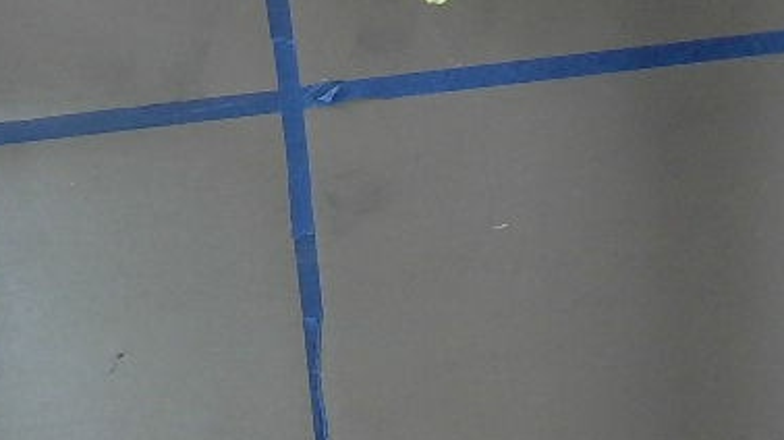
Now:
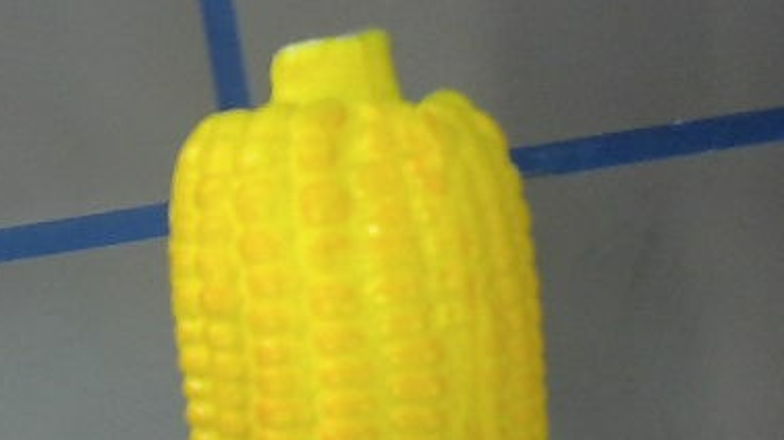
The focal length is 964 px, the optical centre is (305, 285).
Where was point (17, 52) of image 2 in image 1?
out of view
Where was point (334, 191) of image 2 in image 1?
out of view
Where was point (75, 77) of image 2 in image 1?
out of view
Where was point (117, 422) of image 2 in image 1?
out of view
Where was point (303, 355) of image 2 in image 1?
out of view
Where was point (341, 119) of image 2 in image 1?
out of view
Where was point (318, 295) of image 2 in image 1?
out of view
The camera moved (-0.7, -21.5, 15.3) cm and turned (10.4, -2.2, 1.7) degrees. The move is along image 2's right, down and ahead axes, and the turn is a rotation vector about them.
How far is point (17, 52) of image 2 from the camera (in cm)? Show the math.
Same point in image 1: out of view, so can't triangulate
Depth ≈ 27.5 cm
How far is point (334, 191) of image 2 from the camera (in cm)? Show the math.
Same point in image 1: out of view, so can't triangulate
Depth ≈ 13.0 cm
